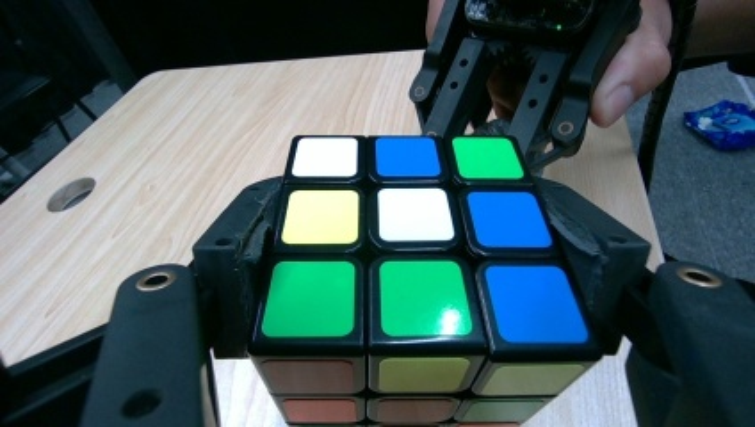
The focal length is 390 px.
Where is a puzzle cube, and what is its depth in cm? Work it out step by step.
Position in the image: (410, 235)
Edges: (264, 281), (572, 281)
Span in the image = 572 - 264 = 308 px
True span ≈ 6.0 cm
Distance from the camera = focal length * true span / span in the image = 390 * 6.0 / 308 = 7.6 cm
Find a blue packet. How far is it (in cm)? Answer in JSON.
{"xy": [723, 123], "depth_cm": 126.3}
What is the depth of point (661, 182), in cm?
118.8
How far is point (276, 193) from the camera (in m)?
0.092
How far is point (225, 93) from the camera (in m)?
0.479
